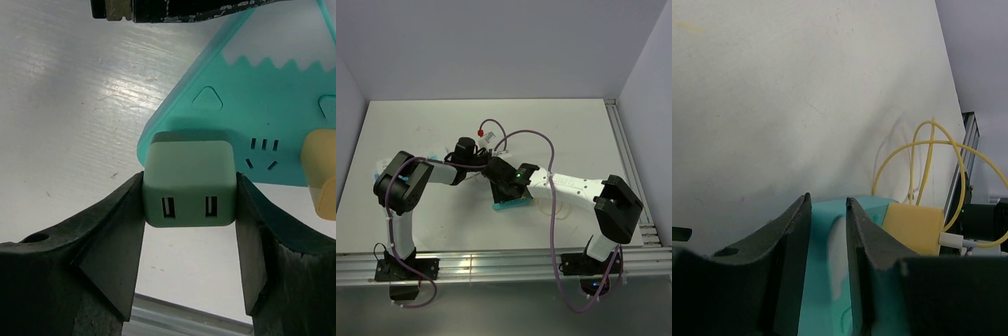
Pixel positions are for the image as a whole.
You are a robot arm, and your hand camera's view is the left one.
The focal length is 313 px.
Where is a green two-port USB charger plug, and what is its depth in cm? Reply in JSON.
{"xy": [188, 180], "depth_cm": 13.2}
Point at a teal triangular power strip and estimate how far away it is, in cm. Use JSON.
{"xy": [275, 74], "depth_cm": 15.2}
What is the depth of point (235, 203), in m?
0.135
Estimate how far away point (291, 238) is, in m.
0.076
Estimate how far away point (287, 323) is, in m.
0.066
